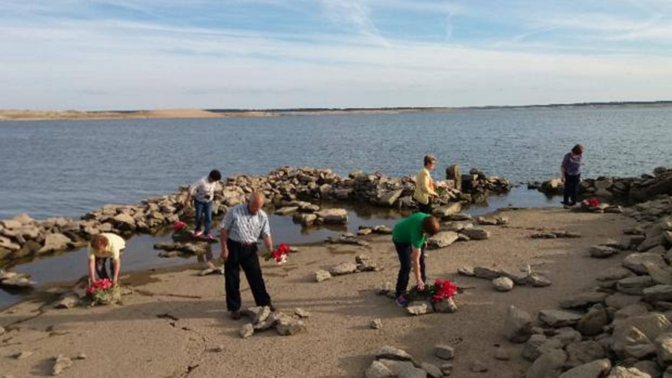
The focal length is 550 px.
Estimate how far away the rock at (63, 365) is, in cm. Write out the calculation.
Opposite edges: (51, 374), (70, 358)
Real span ≈ 34.4 cm
Apparent span = √((70 - 51)² + (374 - 358)²) = 25 px
Depth = focal length × real span / apparent span = 550 × 34.4 / 25 = 756.8 cm
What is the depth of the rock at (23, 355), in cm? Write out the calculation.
Opposite edges: (15, 356), (33, 352)
Real span ≈ 26.6 cm
Apparent span = √((33 - 15)² + (356 - 352)²) = 18 px
Depth = focal length × real span / apparent span = 550 × 26.6 / 18 = 812.8 cm
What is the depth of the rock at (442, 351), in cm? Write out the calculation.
Opposite edges: (433, 351), (455, 351)
Real span ≈ 29.2 cm
Apparent span = 455 - 433 = 22 px
Depth = focal length × real span / apparent span = 550 × 29.2 / 22 = 730.0 cm
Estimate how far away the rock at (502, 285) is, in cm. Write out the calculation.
Opposite edges: (492, 284), (514, 284)
Real span ≈ 39.3 cm
Apparent span = 514 - 492 = 22 px
Depth = focal length × real span / apparent span = 550 × 39.3 / 22 = 982.5 cm
